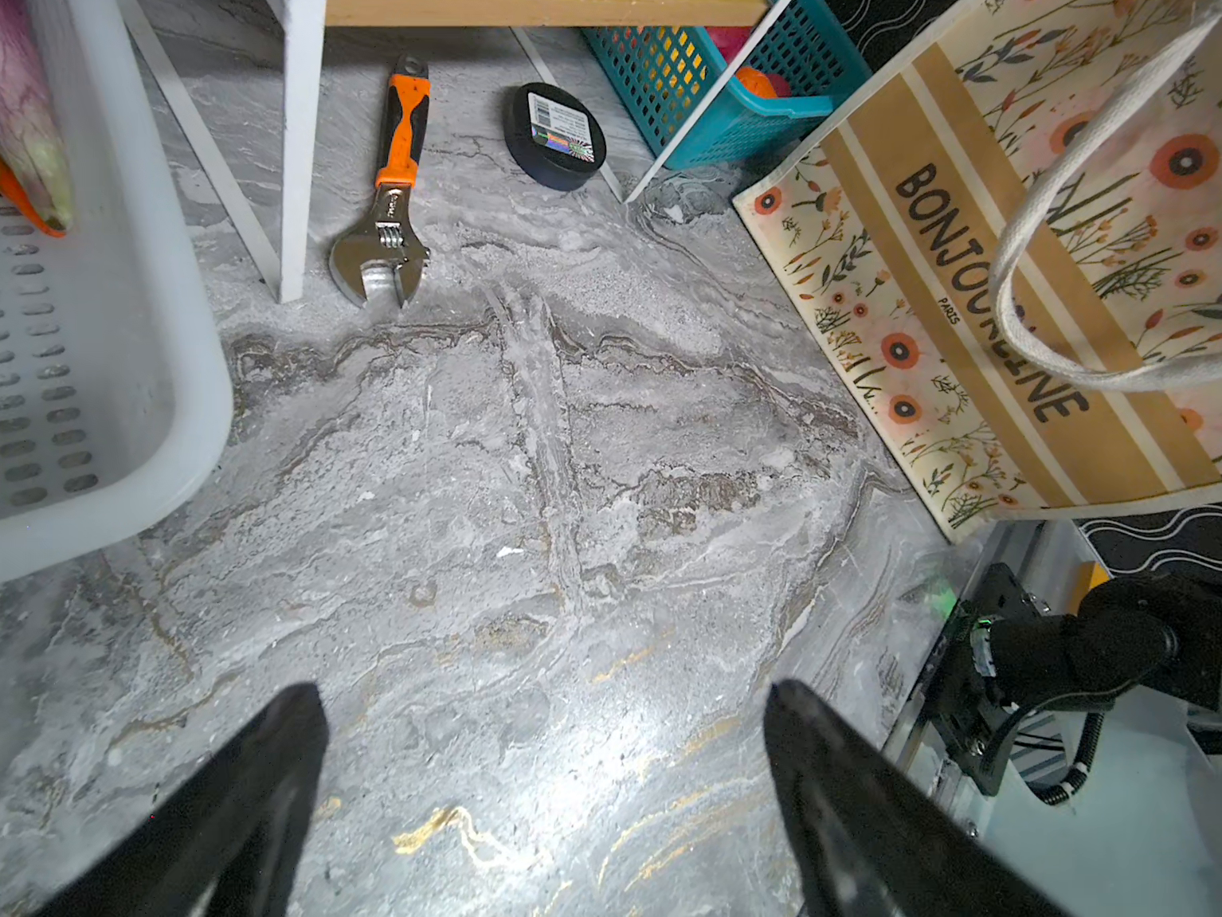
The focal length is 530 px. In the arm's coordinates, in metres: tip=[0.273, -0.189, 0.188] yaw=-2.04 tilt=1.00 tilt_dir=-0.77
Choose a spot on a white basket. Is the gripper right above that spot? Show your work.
White basket: at (17, 398)
Going straight down, the gripper lands at: (374, 709)
Offset right in the picture ≈ -0.157 m
Offset up in the picture ≈ 0.106 m
Picture right, in the arm's axes = (cos(yaw), sin(yaw)) = (cos(-2.04), sin(-2.04)) = (-0.452, -0.892)
Picture up, in the arm's axes = (-sin(yaw), cos(yaw)) = (0.892, -0.452)
Move = offset right × picture right + offset up × picture up = -0.157 × (-0.452, -0.892) + 0.106 × (0.892, -0.452) = (0.166, 0.092) m
Goal = tip + move = (0.273, -0.189) + (0.166, 0.092) = (0.439, -0.097) m
Length of the move = √(0.166² + 0.092²) = 0.190 m
Lined up (within 0.02 m)? 0.190 ≥ 0.02, so no
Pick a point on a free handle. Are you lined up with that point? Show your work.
Free handle: at (405, 116)
Going straight down, the gripper lands at: (374, 709)
Offset right in the picture ≈ -0.028 m (measured in the arm's xy plane; from this camera angle, the point appears right of the landing spot)
Offset up in the picture ≈ 0.327 m
Picture right, in the arm's axes = (cos(yaw), sin(yaw)) = (cos(-2.04), sin(-2.04)) = (-0.452, -0.892)
Picture up, in the arm's axes = (-sin(yaw), cos(yaw)) = (0.892, -0.452)
Move = offset right × picture right + offset up × picture up = -0.028 × (-0.452, -0.892) + 0.327 × (0.892, -0.452) = (0.304, -0.123) m
Goal = tip + move = (0.273, -0.189) + (0.304, -0.123) = (0.577, -0.312) m
Length of the move = √(0.304² + (-0.123)²) = 0.328 m
Lined up (within 0.02 m)? 0.328 ≥ 0.02, so no
